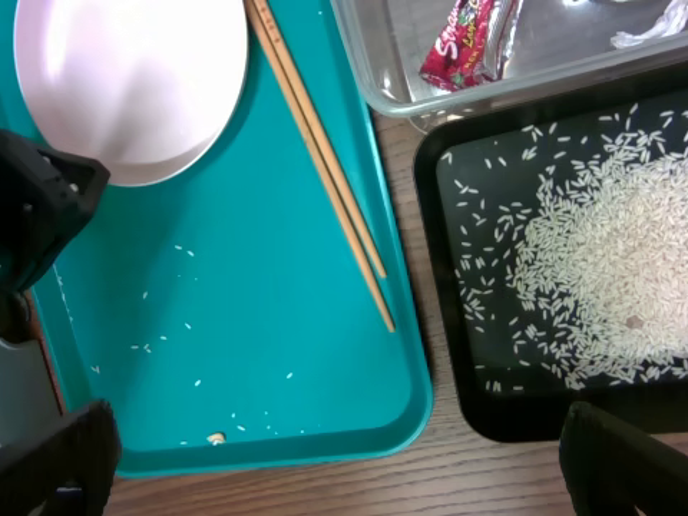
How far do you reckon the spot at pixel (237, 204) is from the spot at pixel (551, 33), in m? 0.220 m
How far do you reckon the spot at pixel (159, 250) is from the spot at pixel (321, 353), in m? 0.146 m
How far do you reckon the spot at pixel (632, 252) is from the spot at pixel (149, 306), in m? 0.333 m
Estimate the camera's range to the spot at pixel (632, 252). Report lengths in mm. 267 mm
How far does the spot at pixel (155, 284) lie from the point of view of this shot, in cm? 35.7 cm
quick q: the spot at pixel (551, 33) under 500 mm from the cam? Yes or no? Yes
